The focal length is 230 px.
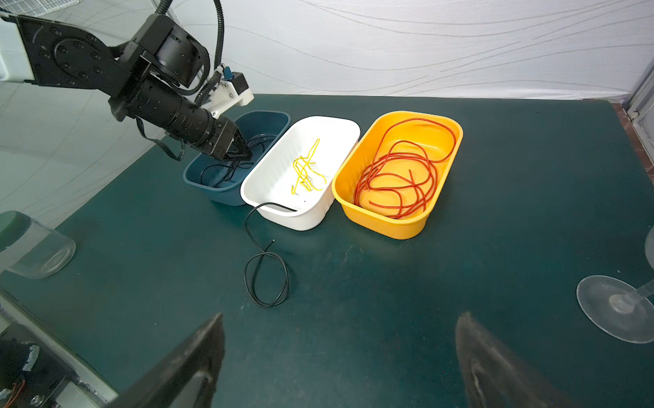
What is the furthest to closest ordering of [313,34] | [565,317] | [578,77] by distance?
[313,34] → [578,77] → [565,317]

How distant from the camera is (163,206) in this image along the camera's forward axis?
0.558m

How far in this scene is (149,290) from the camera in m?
0.427

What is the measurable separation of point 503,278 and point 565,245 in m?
0.099

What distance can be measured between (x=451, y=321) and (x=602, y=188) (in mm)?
315

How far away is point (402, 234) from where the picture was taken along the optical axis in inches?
13.53

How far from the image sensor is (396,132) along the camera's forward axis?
48.1cm

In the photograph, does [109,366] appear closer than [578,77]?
Yes

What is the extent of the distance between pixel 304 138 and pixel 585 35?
22.81 inches

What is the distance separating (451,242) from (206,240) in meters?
0.433

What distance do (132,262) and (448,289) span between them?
56.1 cm

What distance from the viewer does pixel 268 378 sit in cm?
30.3

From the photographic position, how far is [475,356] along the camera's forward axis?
8.0 cm

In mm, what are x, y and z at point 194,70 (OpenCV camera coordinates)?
(-186, -178, 335)

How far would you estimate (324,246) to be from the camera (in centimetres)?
39.4

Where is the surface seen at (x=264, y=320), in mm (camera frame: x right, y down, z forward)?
(-87, 155, 346)

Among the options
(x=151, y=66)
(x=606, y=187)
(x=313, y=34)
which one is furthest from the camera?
(x=313, y=34)

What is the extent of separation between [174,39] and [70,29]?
9.4 cm

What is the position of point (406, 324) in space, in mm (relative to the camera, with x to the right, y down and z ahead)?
(102, 143, 297)

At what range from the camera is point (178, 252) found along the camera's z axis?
464 mm

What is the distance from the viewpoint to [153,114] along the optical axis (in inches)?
13.00

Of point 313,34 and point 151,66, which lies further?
point 313,34

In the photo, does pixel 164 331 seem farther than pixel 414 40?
No
